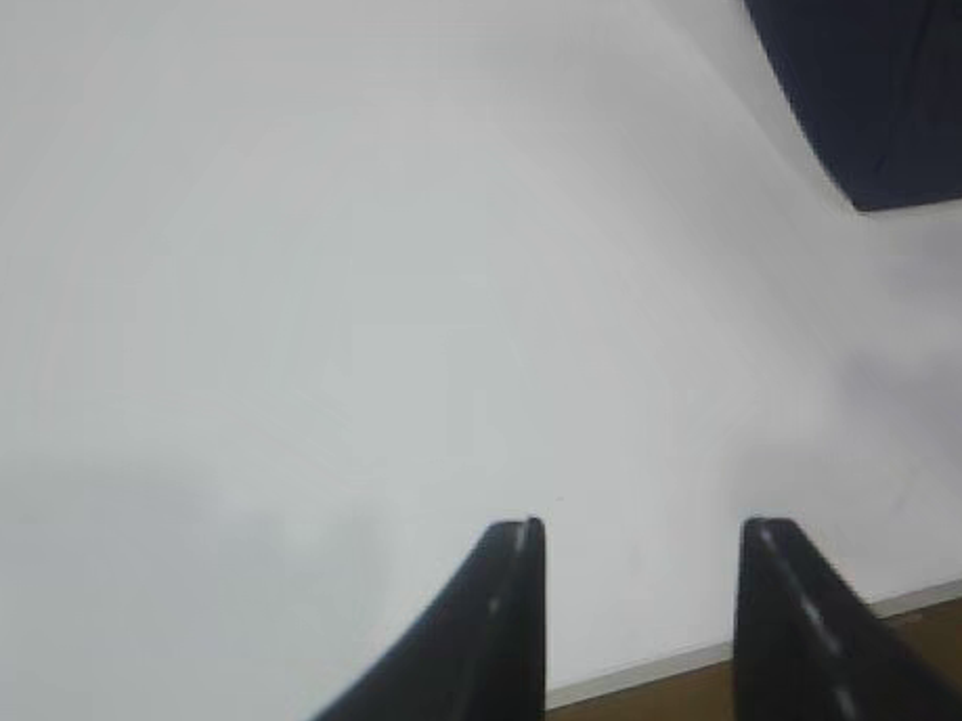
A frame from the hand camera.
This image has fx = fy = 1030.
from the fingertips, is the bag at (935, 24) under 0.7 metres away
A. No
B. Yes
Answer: B
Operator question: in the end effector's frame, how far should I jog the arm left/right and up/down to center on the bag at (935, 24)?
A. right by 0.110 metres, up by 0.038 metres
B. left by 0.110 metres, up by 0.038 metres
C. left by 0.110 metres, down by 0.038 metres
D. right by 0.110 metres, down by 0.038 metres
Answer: A
